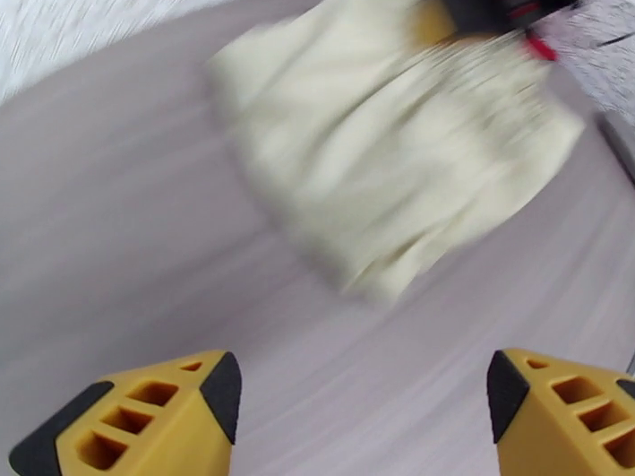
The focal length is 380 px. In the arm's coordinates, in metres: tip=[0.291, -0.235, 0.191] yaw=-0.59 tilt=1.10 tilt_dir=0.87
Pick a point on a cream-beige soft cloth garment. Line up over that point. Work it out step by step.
Cream-beige soft cloth garment: pixel (360, 177)
Spot straight below the gripper: (295, 408)
Error right in the picture: about 0.035 m
Error up in the picture: about 0.172 m
Picture right, in the arm's axes = (cos(yaw), sin(yaw)) = (cos(-0.59), sin(-0.59)) = (0.831, -0.556)
Picture up, in the arm's axes = (-sin(yaw), cos(yaw)) = (0.556, 0.831)
Move = error right * picture right + error up * picture up = 0.035 * (0.831, -0.556) + 0.172 * (0.556, 0.831) = (0.125, 0.123) m
Target = tip + move = (0.291, -0.235) + (0.125, 0.123) = (0.416, -0.112) m
Distance to move = sqrt(0.125^2 + 0.123^2) = 0.175 m
Already lined up (within 0.02 m)? 0.175 >= 0.02, so no
